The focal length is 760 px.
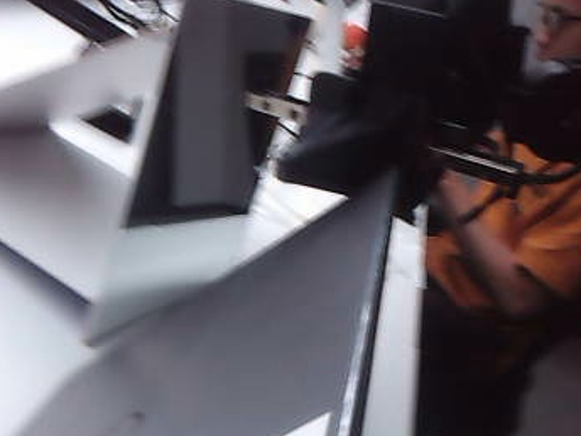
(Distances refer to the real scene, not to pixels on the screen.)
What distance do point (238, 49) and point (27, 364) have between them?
228mm

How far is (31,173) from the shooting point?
61.6cm

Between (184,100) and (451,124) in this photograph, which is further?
(184,100)

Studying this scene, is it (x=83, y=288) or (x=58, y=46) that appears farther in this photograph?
(x=58, y=46)

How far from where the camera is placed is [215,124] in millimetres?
508

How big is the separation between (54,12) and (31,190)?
45.9cm

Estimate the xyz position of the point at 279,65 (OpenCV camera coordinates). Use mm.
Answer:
(-7, -107, 551)

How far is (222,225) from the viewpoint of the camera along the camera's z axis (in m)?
0.582

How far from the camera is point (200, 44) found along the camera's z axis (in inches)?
17.84

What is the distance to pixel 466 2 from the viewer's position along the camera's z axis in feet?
1.360

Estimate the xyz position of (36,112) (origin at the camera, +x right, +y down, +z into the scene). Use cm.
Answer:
(-19.2, -7.9, 60.9)

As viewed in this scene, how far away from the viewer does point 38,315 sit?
0.494 m

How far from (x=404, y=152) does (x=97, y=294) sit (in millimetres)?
239

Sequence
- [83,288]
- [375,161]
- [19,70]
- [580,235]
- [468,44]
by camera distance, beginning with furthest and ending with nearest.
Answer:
[580,235]
[19,70]
[83,288]
[468,44]
[375,161]

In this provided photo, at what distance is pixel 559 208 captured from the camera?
47.74 inches

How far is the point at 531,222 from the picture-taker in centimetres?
124.0

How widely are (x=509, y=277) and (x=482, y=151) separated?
0.891 m

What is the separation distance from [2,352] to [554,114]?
1.158 feet

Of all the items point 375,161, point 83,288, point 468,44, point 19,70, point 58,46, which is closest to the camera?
point 375,161

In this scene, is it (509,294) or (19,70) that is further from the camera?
(509,294)

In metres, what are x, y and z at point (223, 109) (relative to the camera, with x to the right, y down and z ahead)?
(-0.043, -0.070, 0.508)

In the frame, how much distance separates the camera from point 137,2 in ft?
4.055

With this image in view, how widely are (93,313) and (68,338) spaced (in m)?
0.026
